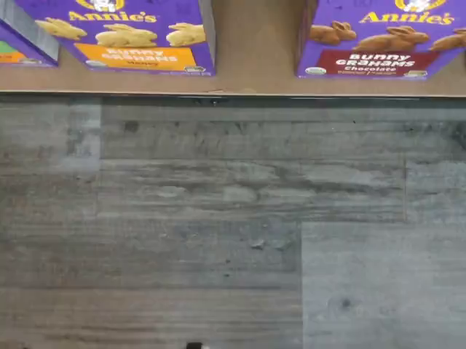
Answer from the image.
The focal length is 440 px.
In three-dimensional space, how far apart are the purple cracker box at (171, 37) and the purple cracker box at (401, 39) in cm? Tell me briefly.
Straight line: 19.1 centimeters.
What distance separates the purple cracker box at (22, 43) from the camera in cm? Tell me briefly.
I'd estimate 40.8 centimeters.
